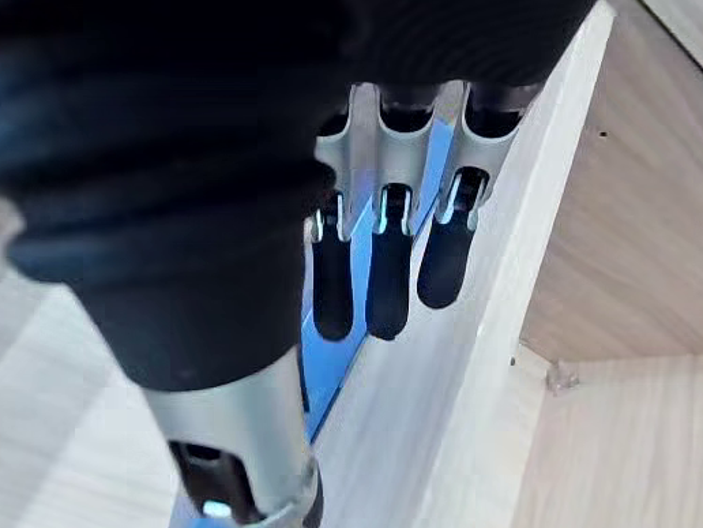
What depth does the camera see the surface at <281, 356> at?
Roughly 69 mm from the viewpoint.
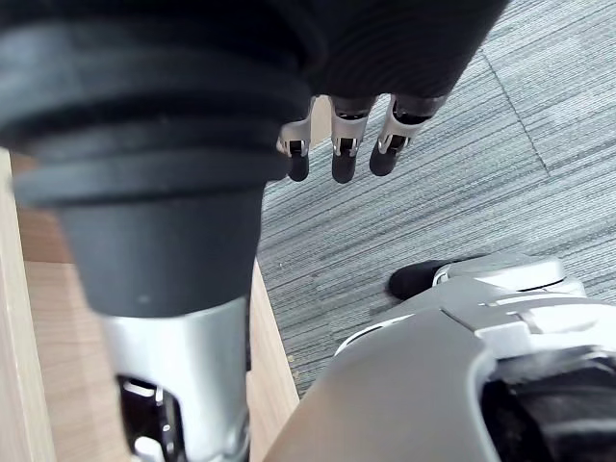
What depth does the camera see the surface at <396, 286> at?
Roughly 557 mm from the viewpoint.
